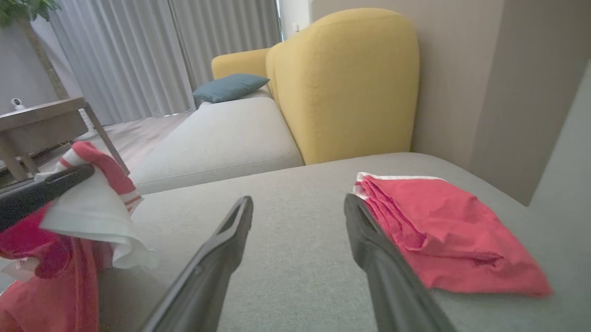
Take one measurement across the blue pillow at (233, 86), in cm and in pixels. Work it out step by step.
Real size ~ 53.5 cm
Opposite edges: (198, 98), (264, 77)
Size in pixels = sqrt((264 - 198)**2 + (98 - 77)**2) = 69 px
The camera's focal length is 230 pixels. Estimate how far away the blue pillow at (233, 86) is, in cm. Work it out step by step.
Depth = focal length * real size / size in pixels = 230 * 53.5 / 69 = 178.3 cm
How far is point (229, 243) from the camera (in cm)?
8.1
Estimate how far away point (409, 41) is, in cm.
53.0
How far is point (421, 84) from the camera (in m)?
0.594
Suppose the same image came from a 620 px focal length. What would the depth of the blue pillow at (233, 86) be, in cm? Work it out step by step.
Depth = focal length * real size / size in pixels = 620 * 53.5 / 69 = 480.7 cm
